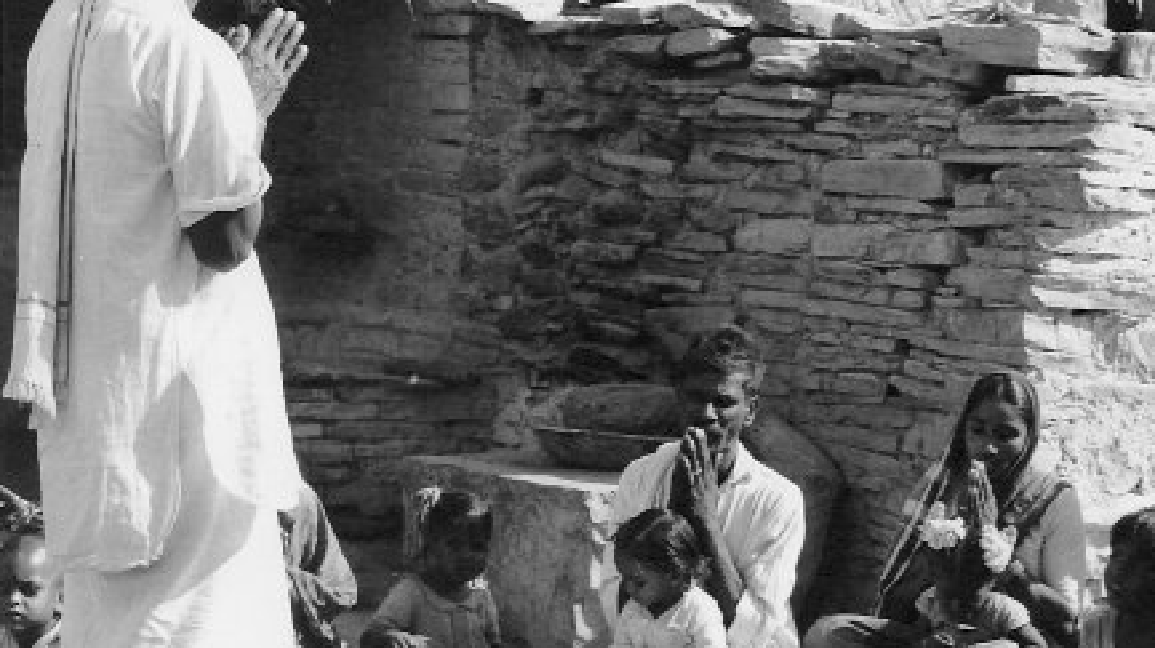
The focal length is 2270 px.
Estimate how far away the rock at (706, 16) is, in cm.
809.4
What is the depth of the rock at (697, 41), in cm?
810.2
